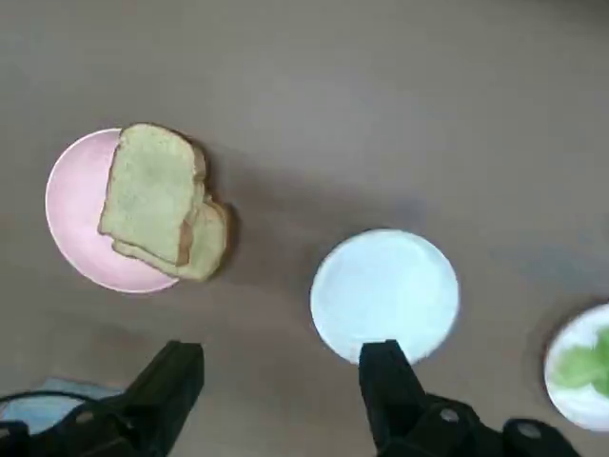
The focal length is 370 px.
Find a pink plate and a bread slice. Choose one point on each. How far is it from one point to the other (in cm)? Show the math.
Pink plate: pixel (77, 183), depth ≈ 44.5 cm
Bread slice: pixel (155, 190), depth ≈ 41.4 cm
Difference across the image ≈ 11.0 cm
Depth difference = 44.5 - 41.4 = 3.1 cm
Total distance = sqrt(difference across the image^2 + depth difference^2) = sqrt(11.0^2 + 3.1^2) = 11.4 cm
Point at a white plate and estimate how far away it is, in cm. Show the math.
Position in the image: (385, 285)
Opposite edges: (310, 296), (458, 296)
Size in the image = 458 - 310 = 148 px
Actual size ≈ 18.8 cm
Distance from the camera = focal length * actual size / size in the image = 370 * 18.8 / 148 = 47.0 cm
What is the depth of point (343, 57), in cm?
42.4
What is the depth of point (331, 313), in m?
0.475
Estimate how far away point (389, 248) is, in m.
0.461
